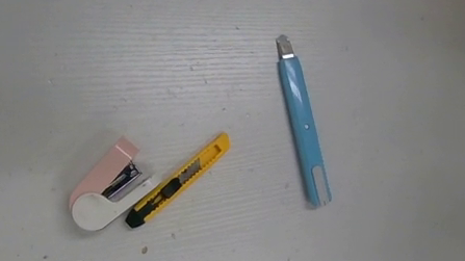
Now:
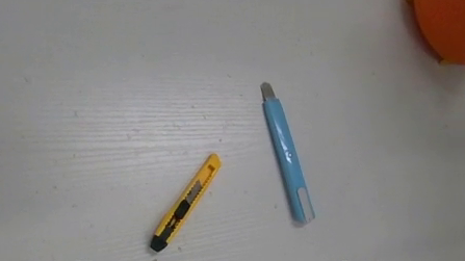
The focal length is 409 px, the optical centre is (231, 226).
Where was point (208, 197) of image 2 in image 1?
[207, 177]
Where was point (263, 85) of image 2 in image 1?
[279, 39]
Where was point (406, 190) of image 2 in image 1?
[445, 165]
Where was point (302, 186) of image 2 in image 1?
[318, 164]
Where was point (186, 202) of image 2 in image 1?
[178, 180]
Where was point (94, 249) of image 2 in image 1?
[77, 236]
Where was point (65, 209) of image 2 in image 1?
[43, 193]
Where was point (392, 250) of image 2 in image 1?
[420, 233]
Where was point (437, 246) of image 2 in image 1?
out of view
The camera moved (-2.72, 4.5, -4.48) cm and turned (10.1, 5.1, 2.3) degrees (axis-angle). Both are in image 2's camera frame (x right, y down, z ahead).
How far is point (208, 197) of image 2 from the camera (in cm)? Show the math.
Match in image 1: (207, 177)
Lens distortion: small
Corrected for the turn = (207, 177) rotated by (-10.1, -5.1, -2.3) degrees = (170, 251)
Parallax in y = 251 − 197 = 54 px
Pixels from centre = 251 − 226 = 25 px
Depth = (focal length × move down − pixels from centre × move ahead) / parallax = (409 × 4.5 − 25 × (-4.48)) / 54 = (1840.5 − (-112)) / 54 = 1952.5 / 54 = 36.2 cm
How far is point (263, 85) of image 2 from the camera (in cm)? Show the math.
Match in image 1: (279, 39)
Lens distortion: small
Corrected for the turn = (279, 39) rotated by (-10.1, -5.1, -2.3) degrees = (235, 120)
Parallax in y = 120 − 85 = 35 px
Pixels from centre = 120 − 226 = -106 px
Depth = (focal length × move down − pixels from centre × move ahead) / parallax = (409 × 4.5 − (-106) × (-4.48)) / 35 = (1840.5 − 474.88) / 35 = 1365.62 / 35 = 39.0 cm
